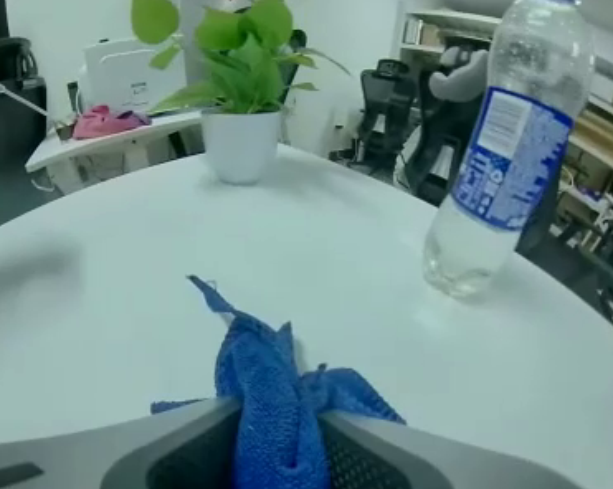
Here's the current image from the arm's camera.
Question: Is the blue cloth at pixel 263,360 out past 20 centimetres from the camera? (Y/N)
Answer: N

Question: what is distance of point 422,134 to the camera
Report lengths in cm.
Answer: 129.5 centimetres

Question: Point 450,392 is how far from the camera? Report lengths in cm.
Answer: 11.6 centimetres

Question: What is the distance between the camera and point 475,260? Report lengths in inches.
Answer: 6.2 inches

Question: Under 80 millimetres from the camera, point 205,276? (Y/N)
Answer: N

